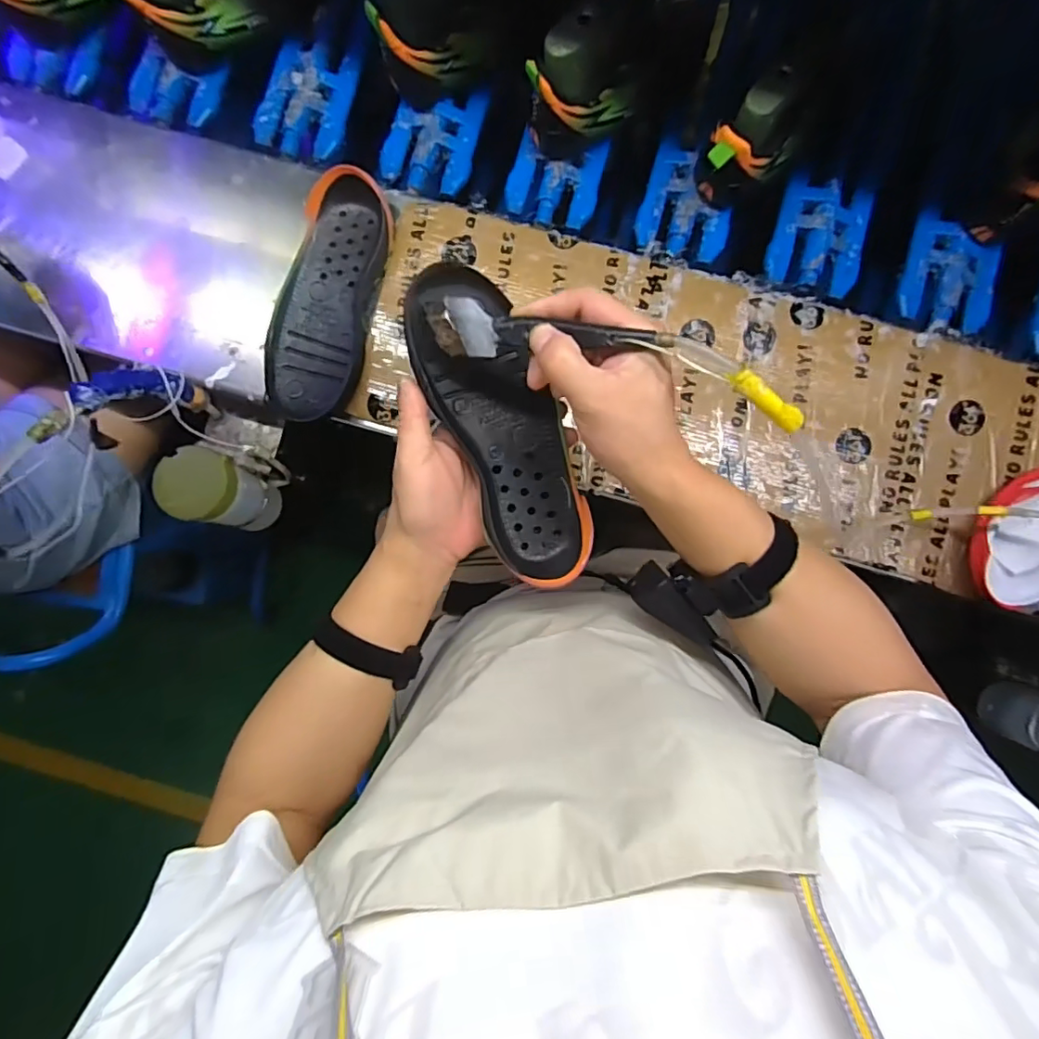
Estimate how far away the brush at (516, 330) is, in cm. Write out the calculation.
Edges: (446, 320), (792, 404)
Actual span across the view: about 21.0 cm
Span in the image = sqrt((792 - 446)^2 + (404 - 320)^2) = 356 px
Focal length: about 550 px
Distance from the camera = focal length * actual span / span in the image = 550 * 21.0 / 356 = 32.4 cm
